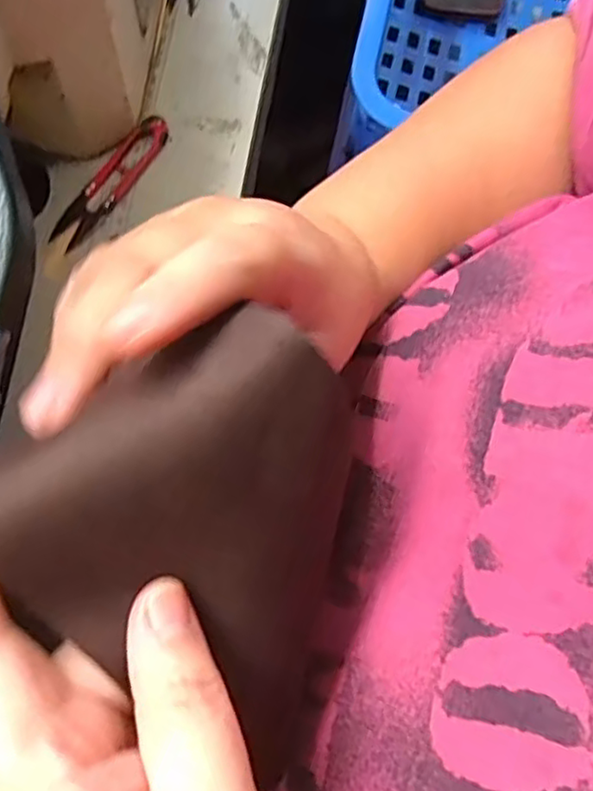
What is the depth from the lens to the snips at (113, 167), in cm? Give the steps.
Edges: (157, 115), (50, 244)
True size parallel to the image plane ≈ 10.5 cm
Size in pixels = sqrt((157 - 50)^2 + (244 - 115)^2) = 168 px
Focal length ≈ 670 px
Distance from the camera = focal length * true size / size in pixels = 670 * 10.5 / 168 = 41.9 cm
